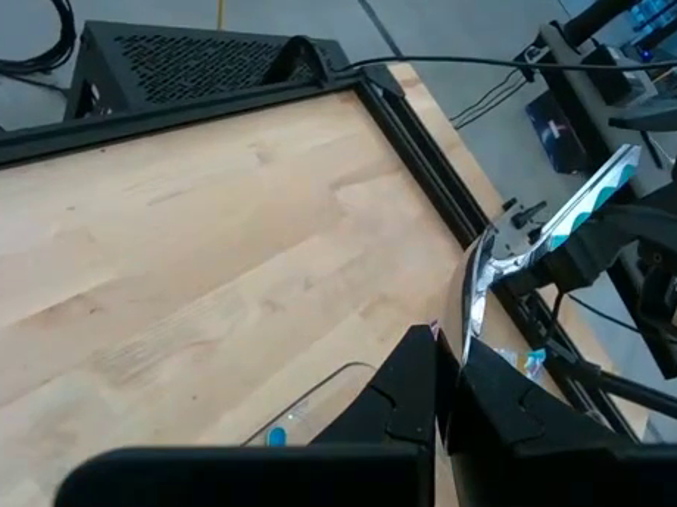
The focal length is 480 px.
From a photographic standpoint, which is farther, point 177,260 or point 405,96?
point 405,96

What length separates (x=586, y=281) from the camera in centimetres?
58.0

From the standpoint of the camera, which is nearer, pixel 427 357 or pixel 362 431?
pixel 362 431

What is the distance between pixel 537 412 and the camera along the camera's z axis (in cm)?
6.3

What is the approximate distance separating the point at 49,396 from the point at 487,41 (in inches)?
137.72

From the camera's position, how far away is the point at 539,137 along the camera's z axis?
3075 mm

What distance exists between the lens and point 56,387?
34.4 cm

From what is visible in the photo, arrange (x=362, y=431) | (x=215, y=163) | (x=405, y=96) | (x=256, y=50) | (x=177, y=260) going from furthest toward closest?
(x=256, y=50) → (x=405, y=96) → (x=215, y=163) → (x=177, y=260) → (x=362, y=431)

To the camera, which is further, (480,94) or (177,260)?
(480,94)

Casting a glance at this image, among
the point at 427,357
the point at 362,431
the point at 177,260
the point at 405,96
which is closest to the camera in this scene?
the point at 362,431

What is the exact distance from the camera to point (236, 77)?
0.96 metres

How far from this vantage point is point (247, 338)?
0.44 m

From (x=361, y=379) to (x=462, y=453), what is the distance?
41.6 centimetres

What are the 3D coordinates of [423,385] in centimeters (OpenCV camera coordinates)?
(1.3, 2.1, 7.4)

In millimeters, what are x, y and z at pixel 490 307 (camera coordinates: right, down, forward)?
(214, 76, 650)

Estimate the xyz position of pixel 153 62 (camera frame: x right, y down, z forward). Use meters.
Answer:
(-0.317, -0.331, 0.859)

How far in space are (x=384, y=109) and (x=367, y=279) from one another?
10.77 inches

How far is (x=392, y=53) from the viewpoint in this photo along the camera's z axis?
7.993 feet

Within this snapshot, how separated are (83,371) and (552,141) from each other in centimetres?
319.9

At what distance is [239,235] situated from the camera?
47.6 centimetres

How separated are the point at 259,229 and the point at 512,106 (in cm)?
297.4

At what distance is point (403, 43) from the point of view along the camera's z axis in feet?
8.37

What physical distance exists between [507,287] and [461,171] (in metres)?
0.21
